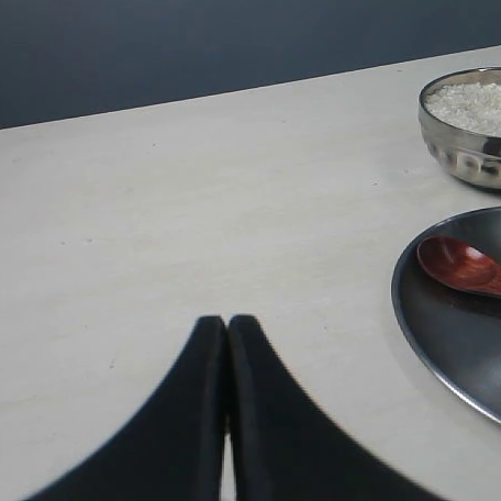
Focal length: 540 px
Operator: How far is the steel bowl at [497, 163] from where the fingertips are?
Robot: 35.6 cm
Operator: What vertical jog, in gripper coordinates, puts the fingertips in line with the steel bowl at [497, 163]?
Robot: Down: 3.5 cm
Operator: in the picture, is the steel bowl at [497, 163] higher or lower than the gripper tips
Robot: Higher
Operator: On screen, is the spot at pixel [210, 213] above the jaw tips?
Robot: Yes
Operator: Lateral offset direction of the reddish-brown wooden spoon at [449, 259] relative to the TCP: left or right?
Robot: Right
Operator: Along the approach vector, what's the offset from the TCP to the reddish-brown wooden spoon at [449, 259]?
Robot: 23.4 cm
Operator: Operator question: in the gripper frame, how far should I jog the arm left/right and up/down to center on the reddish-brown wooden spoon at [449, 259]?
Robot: Right: 15.4 cm and down: 8.7 cm
